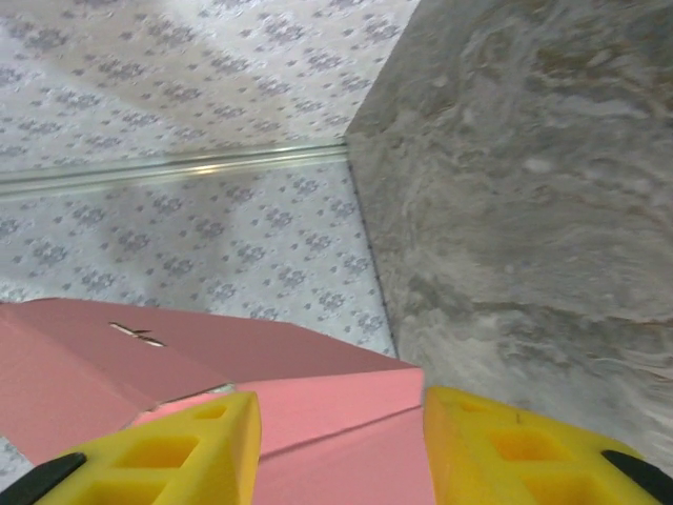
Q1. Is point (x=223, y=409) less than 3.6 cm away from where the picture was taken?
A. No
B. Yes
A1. A.

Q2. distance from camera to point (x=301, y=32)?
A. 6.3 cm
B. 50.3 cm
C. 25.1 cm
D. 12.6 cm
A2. B.

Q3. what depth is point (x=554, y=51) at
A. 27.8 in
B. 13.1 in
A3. B.

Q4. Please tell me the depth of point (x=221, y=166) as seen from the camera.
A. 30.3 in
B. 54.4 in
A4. A.

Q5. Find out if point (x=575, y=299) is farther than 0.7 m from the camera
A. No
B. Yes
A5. A.

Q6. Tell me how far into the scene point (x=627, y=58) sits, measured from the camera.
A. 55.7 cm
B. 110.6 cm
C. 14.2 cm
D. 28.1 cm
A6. D.

